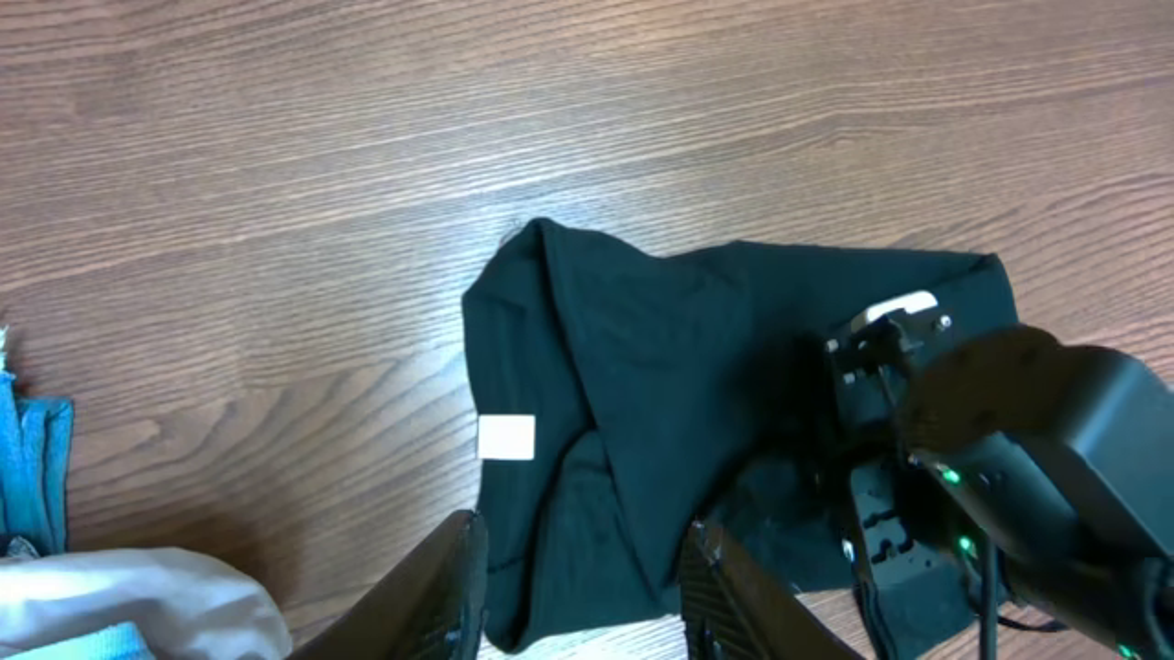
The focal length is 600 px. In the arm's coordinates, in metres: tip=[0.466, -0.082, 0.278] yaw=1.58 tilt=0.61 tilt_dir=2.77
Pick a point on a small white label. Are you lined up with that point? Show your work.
Small white label: pixel (503, 429)
Going straight down, the gripper lands at: (470, 433)
Offset right in the image ≈ 0.020 m
Offset up in the image ≈ 0.003 m
Image right, in the arm's axes = (cos(yaw), sin(yaw)) = (cos(1.58), sin(1.58)) = (-0.009, 1.000)
Image up, in the arm's axes = (-sin(yaw), cos(yaw)) = (-1.000, -0.009)
Move = offset right * image right + offset up * image up = 0.020 * (-0.009, 1.000) + 0.003 * (-1.000, -0.009) = (-0.003, 0.020) m
New position = tip + move = (0.466, -0.082) + (-0.003, 0.020) = (0.463, -0.062) m
Distance to move = sqrt((-0.003)^2 + 0.020^2) = 0.02022 m
Lined up (within 0.02 m)? 0.02022 >= 0.02, so no
